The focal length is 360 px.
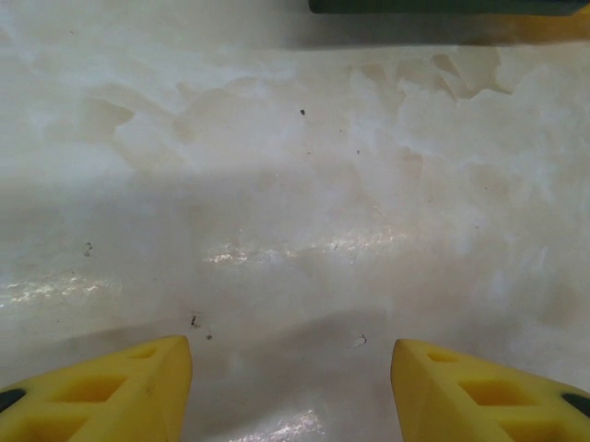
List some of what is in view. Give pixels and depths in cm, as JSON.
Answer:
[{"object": "marbled table", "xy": [295, 184], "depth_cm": 12.5}]

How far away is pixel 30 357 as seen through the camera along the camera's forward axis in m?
0.095

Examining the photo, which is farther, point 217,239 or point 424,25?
point 424,25

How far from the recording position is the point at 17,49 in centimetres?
10.1

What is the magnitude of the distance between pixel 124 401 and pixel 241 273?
0.058 m

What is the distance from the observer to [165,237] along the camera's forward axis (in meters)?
0.109

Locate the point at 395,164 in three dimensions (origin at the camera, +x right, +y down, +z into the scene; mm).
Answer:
(41, -23, 141)

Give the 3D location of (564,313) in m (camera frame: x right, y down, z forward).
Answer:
(0.127, 0.041, 0.165)

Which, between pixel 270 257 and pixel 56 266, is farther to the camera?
pixel 270 257

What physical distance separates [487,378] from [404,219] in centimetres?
7.6

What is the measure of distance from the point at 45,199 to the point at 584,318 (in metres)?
0.224

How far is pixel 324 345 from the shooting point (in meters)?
0.123

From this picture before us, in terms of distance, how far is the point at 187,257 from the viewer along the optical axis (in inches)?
4.37

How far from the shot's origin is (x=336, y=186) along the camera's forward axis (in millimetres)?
131

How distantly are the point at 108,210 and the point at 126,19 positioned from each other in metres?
0.060

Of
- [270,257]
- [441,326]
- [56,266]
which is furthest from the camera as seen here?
[441,326]

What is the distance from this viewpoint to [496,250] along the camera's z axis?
0.507ft

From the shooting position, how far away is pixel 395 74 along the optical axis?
145 mm
